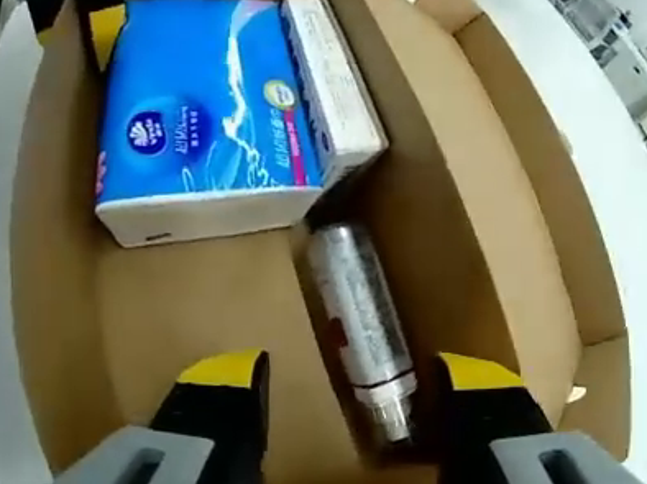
Is the slim silver bottle small enough across to fit a 10 mm opening? Reply YES or NO.
NO.
Based on this photo, what's the distance between the blue tissue pack at column 206, row 146 and the slim silver bottle at column 348, row 273? No need to be exact.
86 mm.
Is it the cardboard shoe box at column 480, row 248 or the slim silver bottle that's closer to the camera?
The cardboard shoe box.
